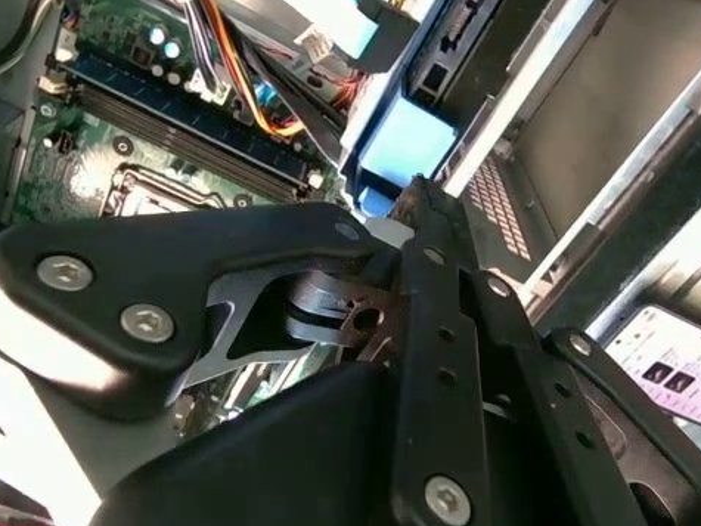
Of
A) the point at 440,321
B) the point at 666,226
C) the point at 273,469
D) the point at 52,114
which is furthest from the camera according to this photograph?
the point at 52,114

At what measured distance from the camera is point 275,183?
13.51 inches

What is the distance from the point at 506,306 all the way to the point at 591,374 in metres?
0.021

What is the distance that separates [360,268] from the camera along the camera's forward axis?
115mm

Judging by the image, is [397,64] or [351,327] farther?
[397,64]

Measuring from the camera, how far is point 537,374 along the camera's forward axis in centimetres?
9.5

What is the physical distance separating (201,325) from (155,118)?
0.277m

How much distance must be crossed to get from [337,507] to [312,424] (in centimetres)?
1.2

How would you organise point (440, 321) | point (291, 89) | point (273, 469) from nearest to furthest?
point (273, 469) < point (440, 321) < point (291, 89)

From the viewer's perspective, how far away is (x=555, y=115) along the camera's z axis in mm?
297

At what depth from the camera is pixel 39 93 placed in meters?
0.332

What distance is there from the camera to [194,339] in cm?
7.7

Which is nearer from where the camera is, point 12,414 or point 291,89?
point 12,414

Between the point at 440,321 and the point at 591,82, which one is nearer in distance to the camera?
the point at 440,321

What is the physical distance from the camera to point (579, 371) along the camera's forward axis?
11.0cm

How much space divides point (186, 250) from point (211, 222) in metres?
0.010

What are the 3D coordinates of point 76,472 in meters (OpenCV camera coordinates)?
(-0.030, 0.023, 0.067)

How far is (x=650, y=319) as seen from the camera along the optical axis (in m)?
0.390

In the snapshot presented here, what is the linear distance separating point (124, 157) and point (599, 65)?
0.869 feet

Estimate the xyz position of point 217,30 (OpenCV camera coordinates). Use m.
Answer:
(-0.058, -0.101, 0.255)

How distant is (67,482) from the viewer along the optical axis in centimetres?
6.8

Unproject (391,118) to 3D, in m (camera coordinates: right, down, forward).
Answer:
(0.013, -0.045, 0.182)

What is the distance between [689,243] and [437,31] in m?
0.284
